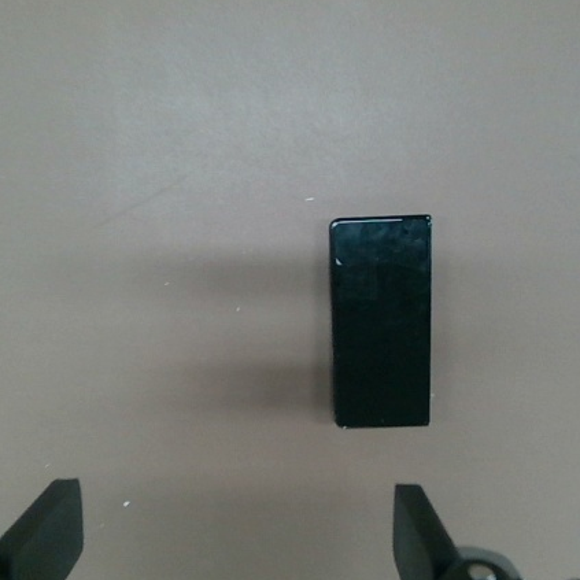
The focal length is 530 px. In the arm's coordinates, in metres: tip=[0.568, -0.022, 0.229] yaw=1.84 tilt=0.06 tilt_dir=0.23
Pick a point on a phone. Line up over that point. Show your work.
Phone: at (379, 255)
Going straight down, the gripper lands at: (260, 327)
Gap right in the picture ~ 0.085 m
Gap up in the picture ~ 0.053 m
Picture right, in the arm's axes = (cos(yaw), sin(yaw)) = (cos(1.84), sin(1.84)) = (-0.266, 0.964)
Picture up, in the arm's axes = (-sin(yaw), cos(yaw)) = (-0.964, -0.266)
Move = gap right * picture right + gap up * picture up = 0.085 * (-0.266, 0.964) + 0.053 * (-0.964, -0.266) = (-0.074, 0.068) m
Goal = tip + move = (0.568, -0.022) + (-0.074, 0.068) = (0.494, 0.046) m
Length of the move = sqrt((-0.074)**2 + 0.068**2) = 0.100 m
Lined up before moving (within 0.02 m)? 0.100 >= 0.02, so no
